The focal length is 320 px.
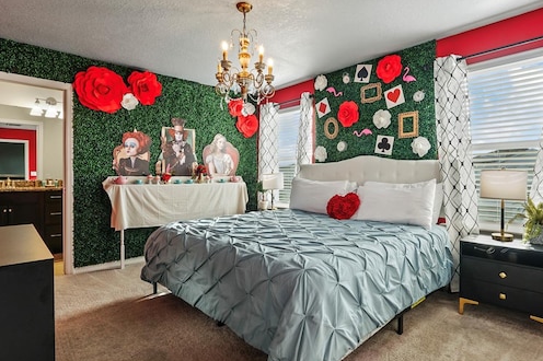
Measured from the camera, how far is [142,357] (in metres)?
2.00

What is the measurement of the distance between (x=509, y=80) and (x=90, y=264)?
4.87 m

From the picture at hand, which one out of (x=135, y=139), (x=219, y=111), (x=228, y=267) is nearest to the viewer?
(x=228, y=267)

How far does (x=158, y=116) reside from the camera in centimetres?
448

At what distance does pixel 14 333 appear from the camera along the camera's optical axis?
51.2 inches

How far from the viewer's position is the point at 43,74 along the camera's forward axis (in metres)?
3.63

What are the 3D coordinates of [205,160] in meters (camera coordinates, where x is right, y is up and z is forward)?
(-1.01, 0.31, 4.99)

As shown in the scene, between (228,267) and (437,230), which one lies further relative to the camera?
(437,230)

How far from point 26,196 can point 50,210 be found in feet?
1.15

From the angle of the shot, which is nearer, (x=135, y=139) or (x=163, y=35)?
(x=163, y=35)

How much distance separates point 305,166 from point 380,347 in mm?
2704

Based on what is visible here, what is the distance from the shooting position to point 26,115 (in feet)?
17.8

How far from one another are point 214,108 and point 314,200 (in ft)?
7.84

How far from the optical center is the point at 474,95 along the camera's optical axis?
3.05m

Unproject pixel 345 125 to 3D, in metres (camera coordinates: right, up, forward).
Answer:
(0.96, 0.71, 4.15)

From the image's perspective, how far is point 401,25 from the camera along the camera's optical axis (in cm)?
299

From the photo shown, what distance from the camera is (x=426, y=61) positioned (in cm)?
336

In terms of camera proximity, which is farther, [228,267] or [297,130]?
[297,130]

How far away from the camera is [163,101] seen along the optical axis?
14.9 ft

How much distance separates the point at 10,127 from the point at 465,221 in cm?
661

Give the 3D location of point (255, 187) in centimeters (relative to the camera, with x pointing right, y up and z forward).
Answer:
(-26, -13, 552)

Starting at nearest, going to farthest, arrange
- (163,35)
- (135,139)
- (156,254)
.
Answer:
(156,254) < (163,35) < (135,139)

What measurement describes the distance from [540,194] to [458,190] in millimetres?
611
